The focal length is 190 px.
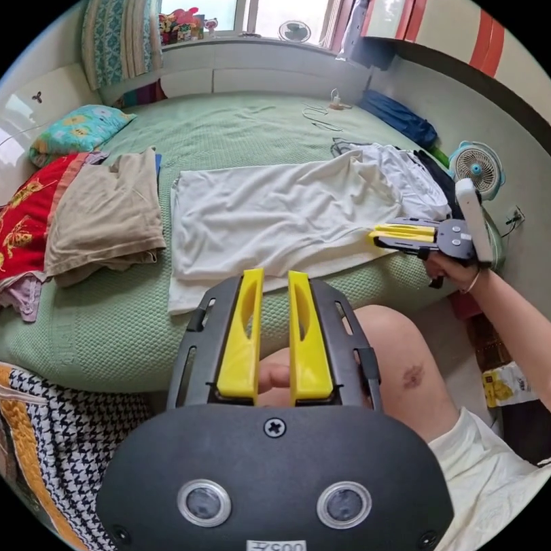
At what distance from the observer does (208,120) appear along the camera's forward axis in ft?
2.445

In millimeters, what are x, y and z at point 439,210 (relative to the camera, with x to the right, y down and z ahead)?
(512, -208, 444)

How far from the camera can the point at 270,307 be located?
0.342 metres

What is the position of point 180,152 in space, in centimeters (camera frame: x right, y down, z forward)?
(-34.3, -44.5, 56.0)

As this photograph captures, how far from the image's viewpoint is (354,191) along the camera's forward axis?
51.6cm

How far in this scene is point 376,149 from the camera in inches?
22.27

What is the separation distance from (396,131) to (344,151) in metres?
1.217

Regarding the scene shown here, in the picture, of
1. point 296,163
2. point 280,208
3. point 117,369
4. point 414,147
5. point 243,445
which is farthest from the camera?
point 414,147

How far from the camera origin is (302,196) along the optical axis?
493 millimetres

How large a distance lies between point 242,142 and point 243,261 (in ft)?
1.743

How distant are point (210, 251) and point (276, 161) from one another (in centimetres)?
39.3

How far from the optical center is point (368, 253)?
41.9cm

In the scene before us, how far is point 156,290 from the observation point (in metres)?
0.336

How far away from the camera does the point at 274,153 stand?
58.9cm

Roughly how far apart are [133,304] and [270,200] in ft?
1.289

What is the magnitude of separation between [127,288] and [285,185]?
471 mm

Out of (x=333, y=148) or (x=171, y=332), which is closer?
(x=171, y=332)

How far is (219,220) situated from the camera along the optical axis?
1.359ft

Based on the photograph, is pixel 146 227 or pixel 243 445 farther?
pixel 146 227

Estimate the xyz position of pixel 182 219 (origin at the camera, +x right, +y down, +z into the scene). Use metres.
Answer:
(-0.209, -0.126, 0.391)

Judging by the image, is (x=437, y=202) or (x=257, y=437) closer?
(x=257, y=437)

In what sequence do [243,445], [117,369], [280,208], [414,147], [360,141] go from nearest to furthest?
[243,445], [117,369], [280,208], [360,141], [414,147]

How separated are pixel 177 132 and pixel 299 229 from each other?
792 millimetres
